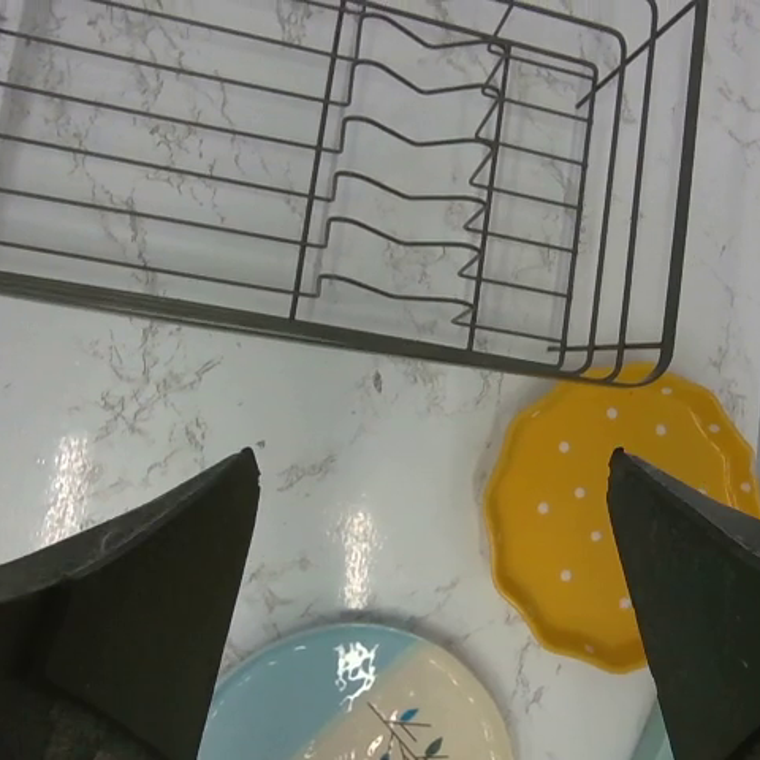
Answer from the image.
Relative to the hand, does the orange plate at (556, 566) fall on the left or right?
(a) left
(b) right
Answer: (b) right
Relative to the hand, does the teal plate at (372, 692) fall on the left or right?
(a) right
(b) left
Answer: (b) left
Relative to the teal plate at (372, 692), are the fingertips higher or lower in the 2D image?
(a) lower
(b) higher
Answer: (b) higher
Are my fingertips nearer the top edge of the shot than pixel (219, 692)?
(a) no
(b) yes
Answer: (b) yes
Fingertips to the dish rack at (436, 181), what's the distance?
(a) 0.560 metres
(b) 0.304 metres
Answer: (b) 0.304 metres
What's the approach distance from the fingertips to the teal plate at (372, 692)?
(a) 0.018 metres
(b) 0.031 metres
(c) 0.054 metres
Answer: (a) 0.018 metres
